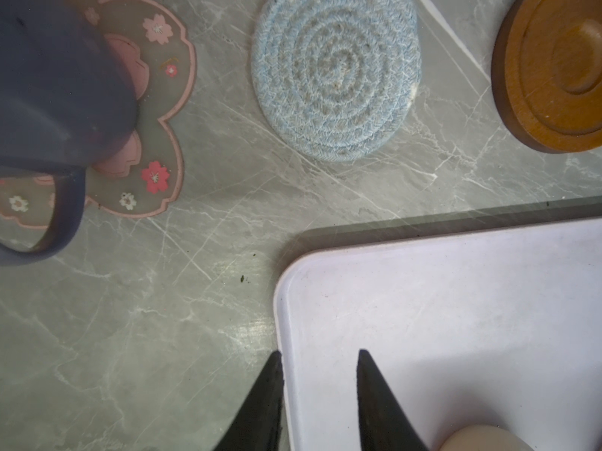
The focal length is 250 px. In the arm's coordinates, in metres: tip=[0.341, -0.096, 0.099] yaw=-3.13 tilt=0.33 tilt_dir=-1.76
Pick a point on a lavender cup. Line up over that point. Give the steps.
Lavender cup: pixel (38, 89)
Spot straight below the gripper: (310, 281)
Gap right in the picture ≈ -0.099 m
Gap up in the picture ≈ 0.095 m
Picture right, in the arm's axes = (cos(yaw), sin(yaw)) = (cos(-3.13), sin(-3.13)) = (-1.000, -0.012)
Picture up, in the arm's axes = (-sin(yaw), cos(yaw)) = (0.012, -1.000)
Move = gap right × picture right + gap up × picture up = -0.099 × (-1.000, -0.012) + 0.095 × (0.012, -1.000) = (0.100, -0.094) m
New position = tip + move = (0.341, -0.096) + (0.100, -0.094) = (0.441, -0.190) m
Length of the move = √(0.100² + (-0.094)²) = 0.137 m
Lined up to begin with (within 0.02 m)? 0.137 ≥ 0.02, so no
